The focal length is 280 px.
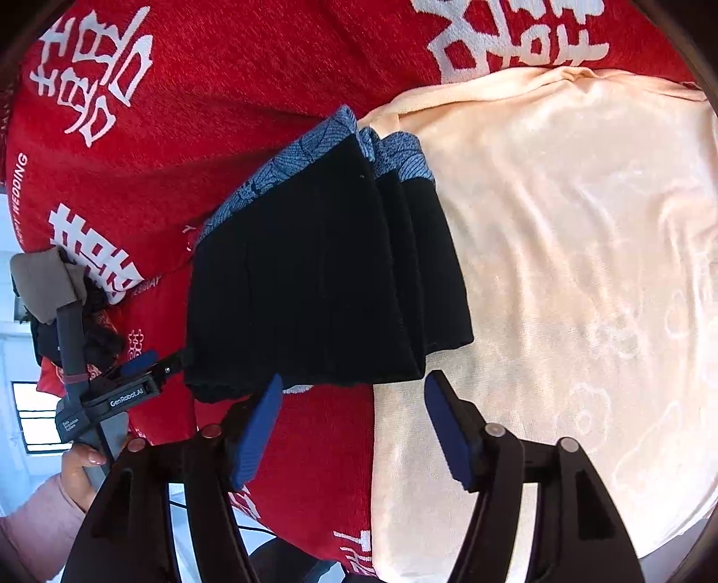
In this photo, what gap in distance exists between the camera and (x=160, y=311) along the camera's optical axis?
0.49m

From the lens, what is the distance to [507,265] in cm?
16.2

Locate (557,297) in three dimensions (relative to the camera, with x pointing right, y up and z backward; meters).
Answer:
(0.131, 0.004, -0.140)

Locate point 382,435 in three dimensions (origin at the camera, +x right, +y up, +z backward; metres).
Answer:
(0.023, -0.098, -0.188)

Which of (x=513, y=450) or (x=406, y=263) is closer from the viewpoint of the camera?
(x=513, y=450)

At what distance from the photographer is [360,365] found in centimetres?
14.8

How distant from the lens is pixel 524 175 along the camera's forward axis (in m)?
0.16

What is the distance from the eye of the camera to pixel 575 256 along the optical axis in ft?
0.45

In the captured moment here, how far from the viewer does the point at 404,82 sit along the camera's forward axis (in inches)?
6.90

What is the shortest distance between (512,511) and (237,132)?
0.32 m

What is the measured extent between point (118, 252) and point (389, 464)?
64.3 centimetres

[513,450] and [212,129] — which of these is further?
[212,129]

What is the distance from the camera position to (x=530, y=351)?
0.477 ft

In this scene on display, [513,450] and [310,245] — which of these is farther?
[310,245]

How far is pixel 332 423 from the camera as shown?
216 mm

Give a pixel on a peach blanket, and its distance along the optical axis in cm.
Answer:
(575, 277), 13.4 cm

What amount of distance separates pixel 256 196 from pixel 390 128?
13.7cm

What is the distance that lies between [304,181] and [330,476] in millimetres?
248
